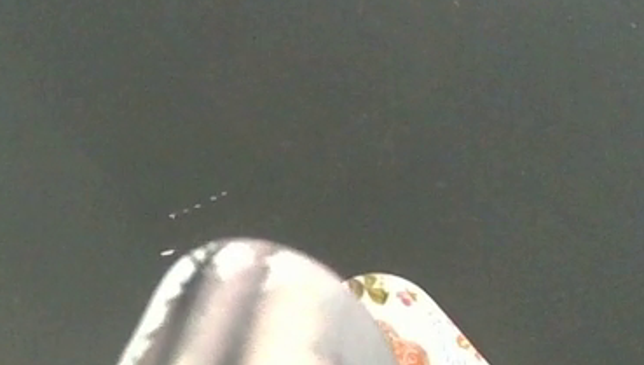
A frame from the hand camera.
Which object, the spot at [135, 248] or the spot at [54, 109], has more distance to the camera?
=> the spot at [54, 109]
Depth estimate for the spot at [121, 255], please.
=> 32.6 cm
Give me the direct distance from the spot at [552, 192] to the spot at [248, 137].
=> 14.4 cm
